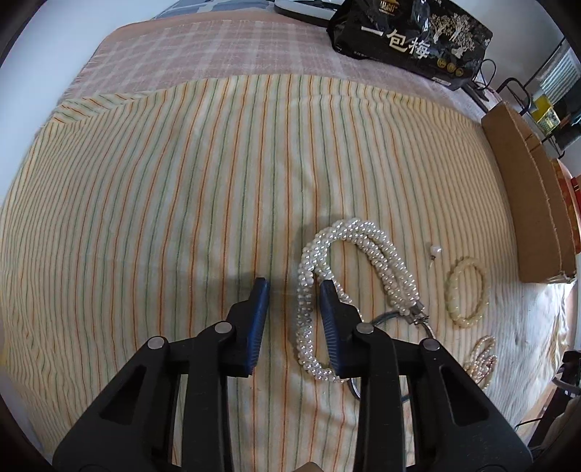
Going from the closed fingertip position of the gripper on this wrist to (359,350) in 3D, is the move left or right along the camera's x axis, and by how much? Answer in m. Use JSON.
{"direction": "right", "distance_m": 0.025}

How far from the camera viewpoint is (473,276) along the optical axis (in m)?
0.141

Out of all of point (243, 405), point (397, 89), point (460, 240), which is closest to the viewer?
point (243, 405)

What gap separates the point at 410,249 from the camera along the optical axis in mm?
139

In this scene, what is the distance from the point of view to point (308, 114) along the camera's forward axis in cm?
16.1

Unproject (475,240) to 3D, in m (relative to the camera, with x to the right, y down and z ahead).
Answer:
(0.165, 0.010, 0.151)

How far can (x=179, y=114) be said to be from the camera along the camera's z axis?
14.4 centimetres

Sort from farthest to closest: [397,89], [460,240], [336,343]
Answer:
[397,89] → [460,240] → [336,343]

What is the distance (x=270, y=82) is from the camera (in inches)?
6.59

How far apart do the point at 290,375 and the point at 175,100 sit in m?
0.218

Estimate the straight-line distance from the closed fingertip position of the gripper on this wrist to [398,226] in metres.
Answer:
0.084

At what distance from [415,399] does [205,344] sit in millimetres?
75

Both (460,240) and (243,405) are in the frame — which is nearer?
(243,405)

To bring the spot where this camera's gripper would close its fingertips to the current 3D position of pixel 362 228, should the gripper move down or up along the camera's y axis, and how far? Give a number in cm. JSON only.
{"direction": "up", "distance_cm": 3.5}

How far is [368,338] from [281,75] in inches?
8.30

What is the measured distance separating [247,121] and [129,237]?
115 millimetres

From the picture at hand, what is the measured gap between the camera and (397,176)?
15.7 cm

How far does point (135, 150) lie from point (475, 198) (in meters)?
0.304

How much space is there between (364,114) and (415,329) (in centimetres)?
17.6

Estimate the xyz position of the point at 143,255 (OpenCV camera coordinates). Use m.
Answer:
(-0.088, 0.016, 0.111)

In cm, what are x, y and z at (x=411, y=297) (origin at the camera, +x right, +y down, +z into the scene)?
(7.6, 4.3, 12.2)

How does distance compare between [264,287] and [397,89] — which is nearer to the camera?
[264,287]

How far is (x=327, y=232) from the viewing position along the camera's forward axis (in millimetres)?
127

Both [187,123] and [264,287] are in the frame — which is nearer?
[264,287]

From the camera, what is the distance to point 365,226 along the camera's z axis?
13.4cm

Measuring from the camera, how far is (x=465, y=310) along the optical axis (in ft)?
0.429

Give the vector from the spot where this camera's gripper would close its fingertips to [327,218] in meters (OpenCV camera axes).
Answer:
(0.022, -0.041, 0.006)
